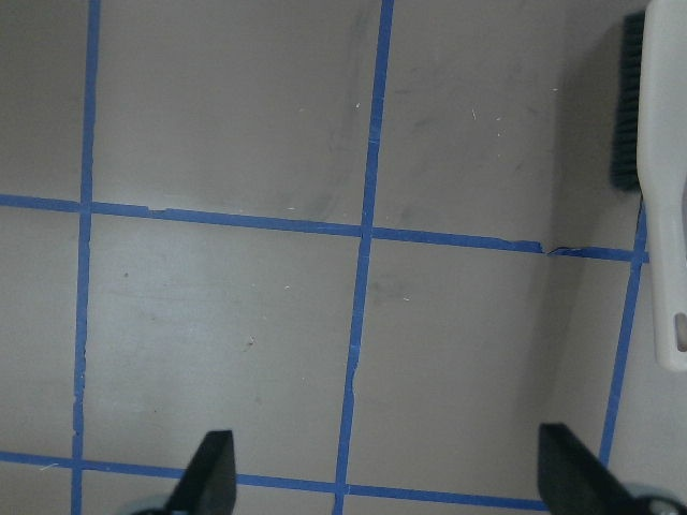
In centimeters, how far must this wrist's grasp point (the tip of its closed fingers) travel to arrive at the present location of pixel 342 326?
28.4

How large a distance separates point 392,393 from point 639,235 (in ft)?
0.840

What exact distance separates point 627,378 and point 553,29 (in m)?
0.311

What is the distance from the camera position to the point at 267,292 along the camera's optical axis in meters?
0.440

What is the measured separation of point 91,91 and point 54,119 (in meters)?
0.041

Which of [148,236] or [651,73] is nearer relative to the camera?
[651,73]

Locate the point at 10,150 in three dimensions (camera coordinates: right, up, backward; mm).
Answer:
(-288, 93, -426)

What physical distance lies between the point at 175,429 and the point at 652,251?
1.396 ft

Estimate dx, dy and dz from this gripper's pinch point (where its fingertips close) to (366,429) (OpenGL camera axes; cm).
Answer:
(0.8, -9.8, -29.6)

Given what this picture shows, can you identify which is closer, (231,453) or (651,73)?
(231,453)

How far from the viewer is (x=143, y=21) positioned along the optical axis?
41.1 centimetres

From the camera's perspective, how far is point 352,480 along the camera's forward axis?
0.463 m

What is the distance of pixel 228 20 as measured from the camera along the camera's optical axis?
41.1cm

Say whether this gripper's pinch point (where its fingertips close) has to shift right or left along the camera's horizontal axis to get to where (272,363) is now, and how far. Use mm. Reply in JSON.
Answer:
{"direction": "left", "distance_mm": 78}

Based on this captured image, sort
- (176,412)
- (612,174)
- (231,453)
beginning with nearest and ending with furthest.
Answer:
(231,453)
(612,174)
(176,412)

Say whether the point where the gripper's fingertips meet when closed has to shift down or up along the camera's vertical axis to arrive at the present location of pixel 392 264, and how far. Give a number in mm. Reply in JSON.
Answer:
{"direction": "up", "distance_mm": 53}

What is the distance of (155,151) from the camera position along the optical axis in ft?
1.395

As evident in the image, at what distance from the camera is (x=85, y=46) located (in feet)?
1.358

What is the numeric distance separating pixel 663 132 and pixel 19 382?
577mm

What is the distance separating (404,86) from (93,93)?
0.261m

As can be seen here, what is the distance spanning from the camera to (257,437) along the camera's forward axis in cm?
45.8

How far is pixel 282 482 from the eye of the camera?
0.464 meters

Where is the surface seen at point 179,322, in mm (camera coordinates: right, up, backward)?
(-147, -56, -444)

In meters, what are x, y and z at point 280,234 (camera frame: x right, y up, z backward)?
(-0.056, 0.022, -0.434)

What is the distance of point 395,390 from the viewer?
0.451m

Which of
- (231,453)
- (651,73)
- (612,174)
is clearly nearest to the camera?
(231,453)

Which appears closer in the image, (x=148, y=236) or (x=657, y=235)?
(x=657, y=235)
